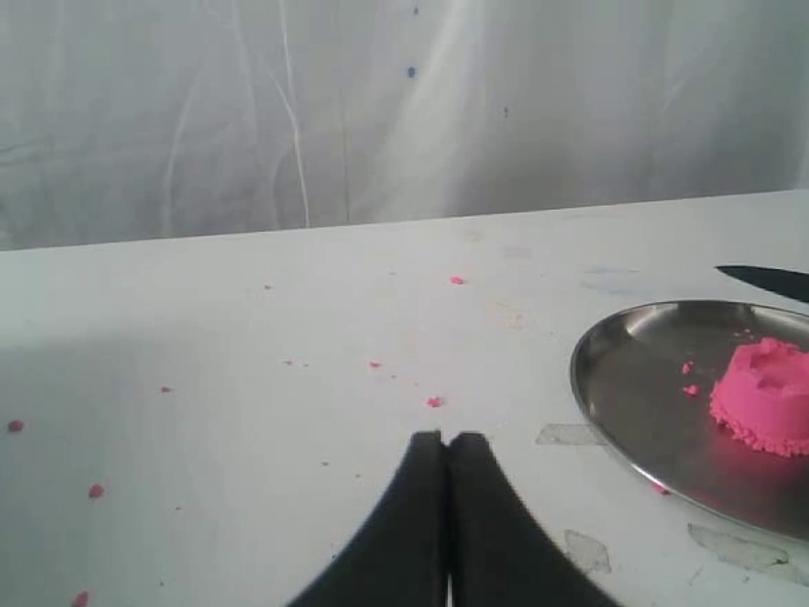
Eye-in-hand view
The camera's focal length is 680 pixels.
Exercise: find the lateral displacement from the fingertips to the plate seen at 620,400. In mm, please. right by 113 millimetres
left or right of the gripper, the dough? right
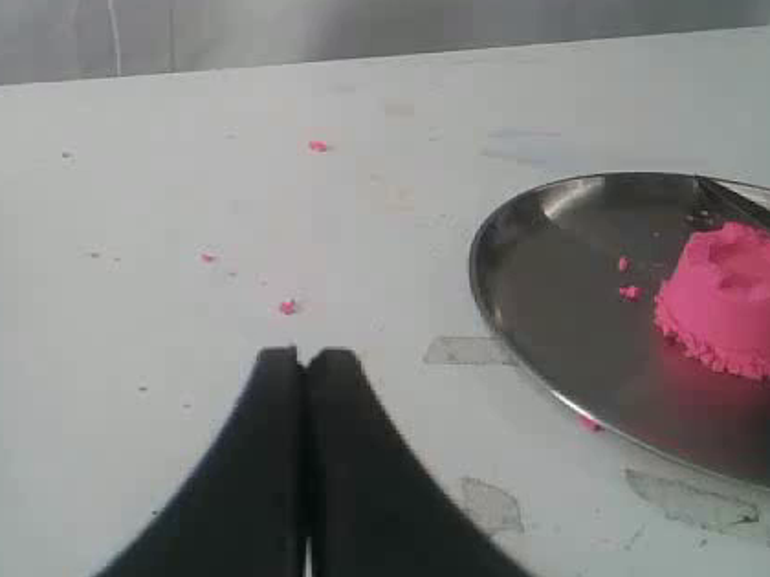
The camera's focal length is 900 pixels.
Exercise: find the lateral displacement from the fingertips to the plate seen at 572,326. In mm, please. right by 126 millimetres
left or right of the gripper, the dough? right
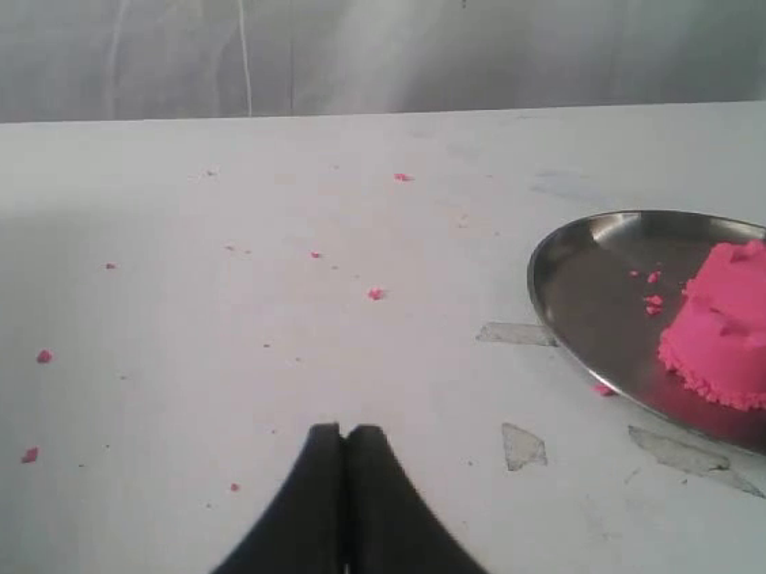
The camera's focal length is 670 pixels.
Exercise: find the lateral displacement from the fingertips to the plate seen at 571,291. In mm, please. right by 146 millimetres
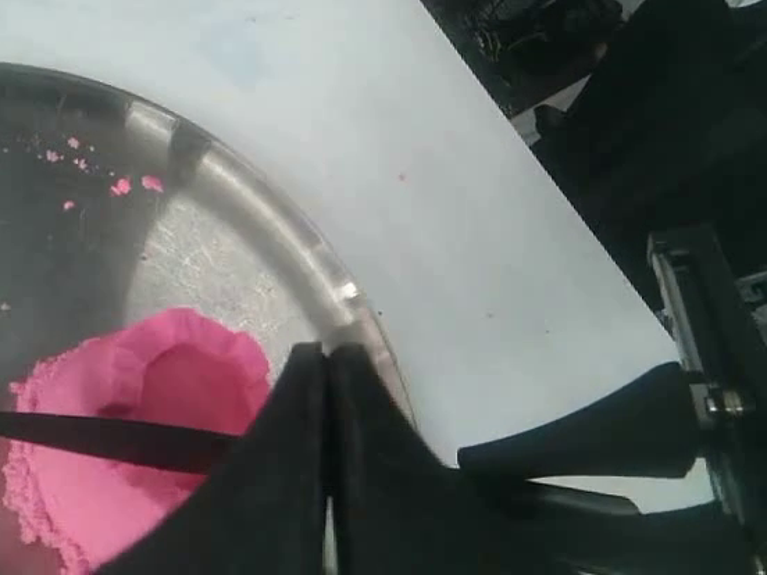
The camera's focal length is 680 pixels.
Exercise: find the lateral displacement from the fingertips to the plate seen at 238,193. In mm, please. left by 37 millimetres
